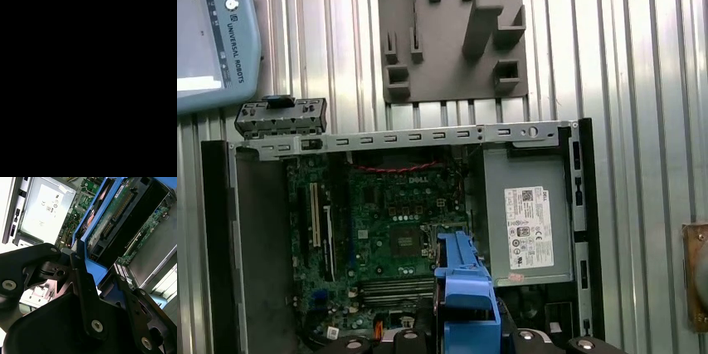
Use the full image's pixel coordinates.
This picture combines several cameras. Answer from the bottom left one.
**Question:** Straight-line distance, the blue carrier at pixel x=92, y=267 to the spot at pixel x=157, y=211?
**Answer:** 37.5 centimetres

**Question:** Is the spot at pixel x=78, y=197 further away from the camera than the blue carrier at pixel x=92, y=267?
**Answer:** yes

**Question:** Which is closer: the spot at pixel x=174, y=185, the spot at pixel x=61, y=239?
**Answer:** the spot at pixel x=174, y=185

**Question:** Tell me how far into the scene the spot at pixel x=60, y=336 sits, measured from the camera.
**Answer:** 6.0 centimetres

